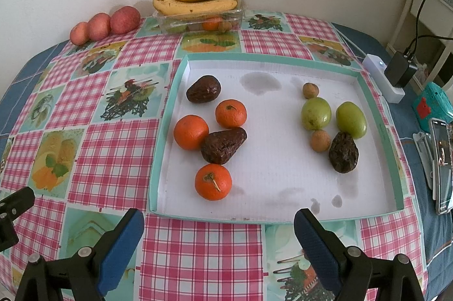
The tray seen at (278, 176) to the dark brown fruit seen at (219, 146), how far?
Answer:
Approximately 75 mm
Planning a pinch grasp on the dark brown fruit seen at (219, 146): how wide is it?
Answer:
Approximately 31 mm
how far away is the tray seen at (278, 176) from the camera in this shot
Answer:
Approximately 212 mm
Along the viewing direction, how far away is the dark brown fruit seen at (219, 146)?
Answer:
Approximately 199 mm
